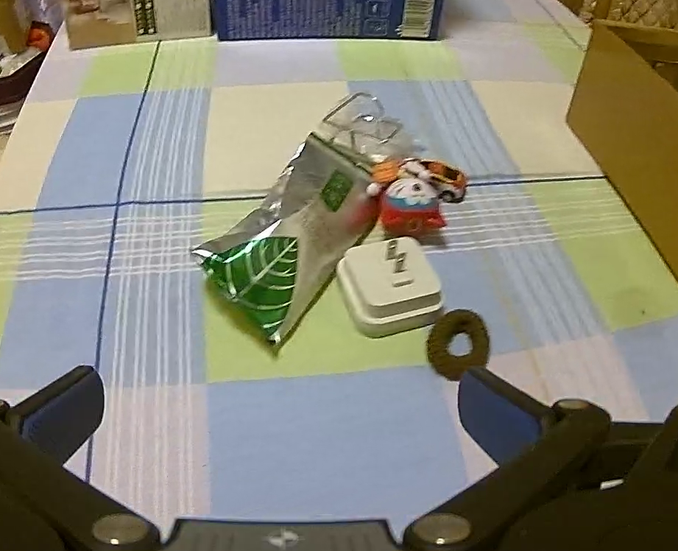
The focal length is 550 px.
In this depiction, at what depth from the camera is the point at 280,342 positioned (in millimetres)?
362

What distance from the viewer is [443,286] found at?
40.5cm

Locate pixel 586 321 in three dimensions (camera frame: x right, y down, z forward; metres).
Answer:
(0.193, 0.038, 0.394)

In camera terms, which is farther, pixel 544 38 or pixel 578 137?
pixel 544 38

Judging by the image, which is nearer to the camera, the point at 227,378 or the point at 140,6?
the point at 227,378

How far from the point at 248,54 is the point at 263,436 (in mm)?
452

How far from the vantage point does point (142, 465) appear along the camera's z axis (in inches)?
11.70

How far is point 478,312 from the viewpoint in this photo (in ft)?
1.285

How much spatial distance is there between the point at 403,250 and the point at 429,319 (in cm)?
5.3

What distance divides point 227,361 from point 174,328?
0.045 m

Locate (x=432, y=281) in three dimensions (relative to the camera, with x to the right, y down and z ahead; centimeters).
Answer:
(6.4, 0.4, 37.0)

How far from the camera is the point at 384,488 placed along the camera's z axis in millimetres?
305

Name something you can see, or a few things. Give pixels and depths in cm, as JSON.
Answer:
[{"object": "toy car", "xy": [441, 179], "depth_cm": 45.6}, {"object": "white case", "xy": [389, 292], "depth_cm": 36.0}, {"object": "red packet", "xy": [408, 207], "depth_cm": 40.5}, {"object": "silver-green snack bag", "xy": [290, 244], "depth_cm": 36.4}, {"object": "bench", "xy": [268, 435], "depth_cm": 31.9}]

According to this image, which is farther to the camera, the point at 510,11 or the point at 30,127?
the point at 510,11

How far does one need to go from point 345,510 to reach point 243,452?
0.069 m

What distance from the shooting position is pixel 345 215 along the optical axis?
16.05 inches

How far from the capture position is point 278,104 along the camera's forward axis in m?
0.532

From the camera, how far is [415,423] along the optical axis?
333mm
